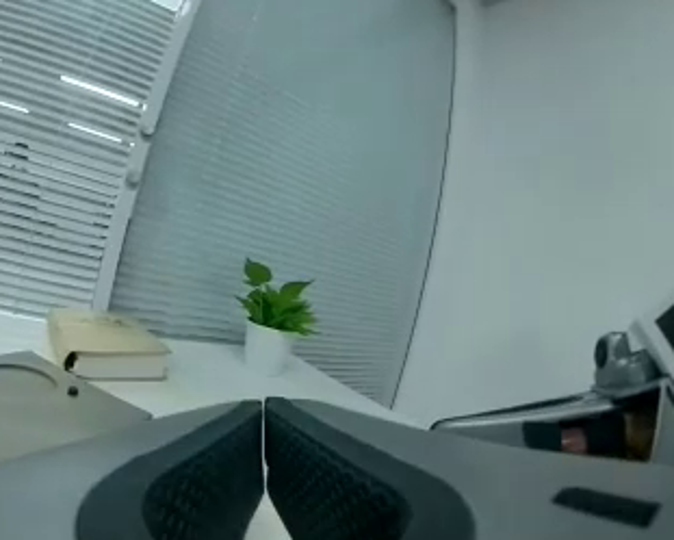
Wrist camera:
shallower of the spot at (319, 248) and the spot at (471, 259) - The spot at (319, 248)
depth at the spot at (529, 187) - 126 cm
the spot at (376, 309) z-depth - 115 cm
viewer distance to the spot at (157, 135) - 59 cm
camera range to the spot at (430, 76) - 125 cm
sensor-to-spot at (482, 170) distance - 140 cm
3D dist the spot at (157, 135) to the spot at (376, 309) - 87 cm
the spot at (430, 76) → the spot at (529, 187) length - 60 cm
